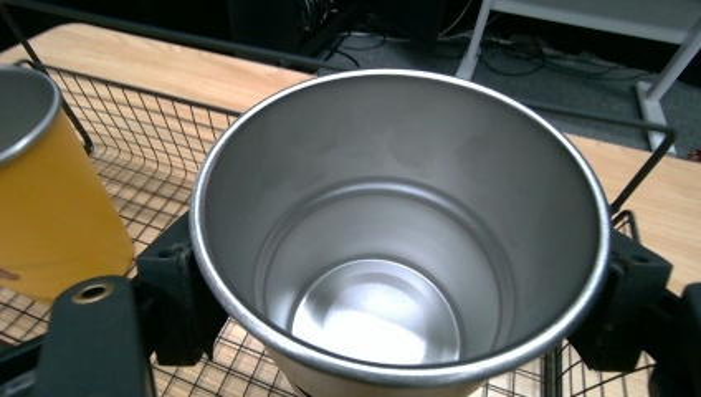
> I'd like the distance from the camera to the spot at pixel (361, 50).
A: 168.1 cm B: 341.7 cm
A
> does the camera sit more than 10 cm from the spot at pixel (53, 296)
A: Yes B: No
A
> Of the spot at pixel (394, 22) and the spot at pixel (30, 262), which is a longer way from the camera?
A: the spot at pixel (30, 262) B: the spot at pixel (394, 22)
B
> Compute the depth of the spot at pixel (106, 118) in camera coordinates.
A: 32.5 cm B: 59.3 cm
A
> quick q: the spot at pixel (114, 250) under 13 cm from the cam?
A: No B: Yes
A
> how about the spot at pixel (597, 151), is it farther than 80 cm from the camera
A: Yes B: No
B
